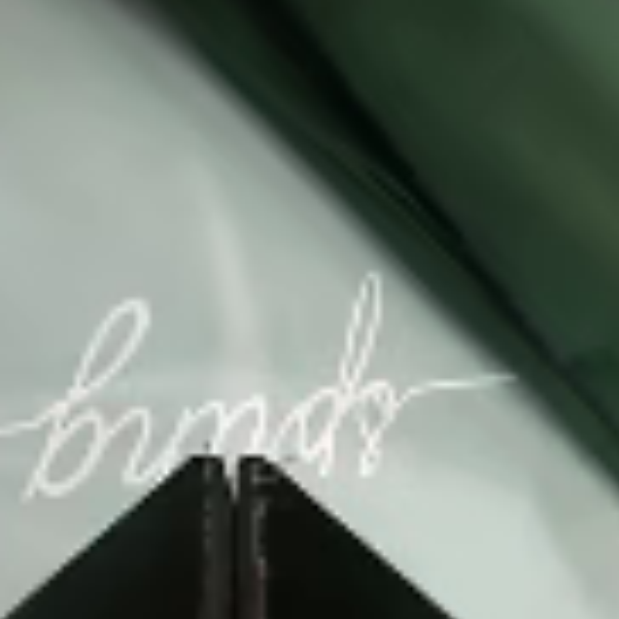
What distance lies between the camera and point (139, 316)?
1.054 ft

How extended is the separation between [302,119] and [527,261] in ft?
0.209

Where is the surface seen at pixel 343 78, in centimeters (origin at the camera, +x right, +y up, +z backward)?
(0.7, 4.9, -34.9)

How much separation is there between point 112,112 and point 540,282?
0.369 feet

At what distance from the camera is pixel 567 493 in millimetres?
405

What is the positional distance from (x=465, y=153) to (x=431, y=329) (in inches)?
1.73

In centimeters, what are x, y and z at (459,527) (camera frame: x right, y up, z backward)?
(3.4, -5.0, -37.9)

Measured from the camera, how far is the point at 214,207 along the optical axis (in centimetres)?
33.4

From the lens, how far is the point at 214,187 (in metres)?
0.334

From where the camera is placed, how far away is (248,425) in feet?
1.111

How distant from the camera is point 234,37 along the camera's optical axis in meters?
0.336

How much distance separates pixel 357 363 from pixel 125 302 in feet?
0.205

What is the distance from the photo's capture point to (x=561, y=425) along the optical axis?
15.89 inches

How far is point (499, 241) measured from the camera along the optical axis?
1.208ft

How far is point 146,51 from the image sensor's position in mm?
323

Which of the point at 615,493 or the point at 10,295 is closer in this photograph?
the point at 10,295

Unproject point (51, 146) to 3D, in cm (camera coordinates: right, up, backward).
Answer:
(-4.9, 3.1, -30.8)

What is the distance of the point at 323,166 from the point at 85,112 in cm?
6.2

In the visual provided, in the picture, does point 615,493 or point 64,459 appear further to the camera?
point 615,493

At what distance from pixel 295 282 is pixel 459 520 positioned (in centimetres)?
7.3
